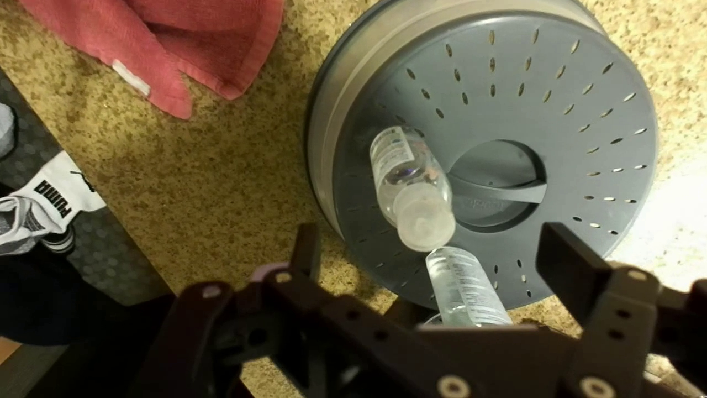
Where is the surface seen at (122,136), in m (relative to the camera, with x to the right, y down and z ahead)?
(-0.189, -0.051, 0.329)

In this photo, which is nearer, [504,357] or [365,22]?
[504,357]

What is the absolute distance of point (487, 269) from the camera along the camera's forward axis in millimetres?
289

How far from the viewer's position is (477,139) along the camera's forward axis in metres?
0.249

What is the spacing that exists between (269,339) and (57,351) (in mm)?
1110

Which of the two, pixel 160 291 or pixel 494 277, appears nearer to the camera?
pixel 494 277

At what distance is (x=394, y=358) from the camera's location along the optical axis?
0.078m

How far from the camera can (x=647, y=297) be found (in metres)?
0.107

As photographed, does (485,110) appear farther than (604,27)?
No

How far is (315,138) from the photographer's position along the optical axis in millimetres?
305

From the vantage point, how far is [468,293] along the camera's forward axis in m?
0.229

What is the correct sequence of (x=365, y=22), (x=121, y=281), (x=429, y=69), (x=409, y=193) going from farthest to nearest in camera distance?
(x=121, y=281)
(x=365, y=22)
(x=429, y=69)
(x=409, y=193)

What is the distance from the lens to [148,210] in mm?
357

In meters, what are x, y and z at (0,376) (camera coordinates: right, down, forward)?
(-0.697, 0.347, 0.796)

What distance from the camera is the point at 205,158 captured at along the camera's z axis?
338 millimetres

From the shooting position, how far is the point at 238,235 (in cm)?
36.9

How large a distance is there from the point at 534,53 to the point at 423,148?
0.289ft

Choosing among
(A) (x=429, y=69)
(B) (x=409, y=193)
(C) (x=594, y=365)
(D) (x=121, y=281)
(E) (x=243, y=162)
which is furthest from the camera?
(D) (x=121, y=281)

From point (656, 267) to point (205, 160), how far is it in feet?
1.412

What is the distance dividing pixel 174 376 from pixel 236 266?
314 mm

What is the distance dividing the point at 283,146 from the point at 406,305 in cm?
18.5

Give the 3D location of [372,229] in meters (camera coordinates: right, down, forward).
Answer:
(0.011, 0.020, 0.274)

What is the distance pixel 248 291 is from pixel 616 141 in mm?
244
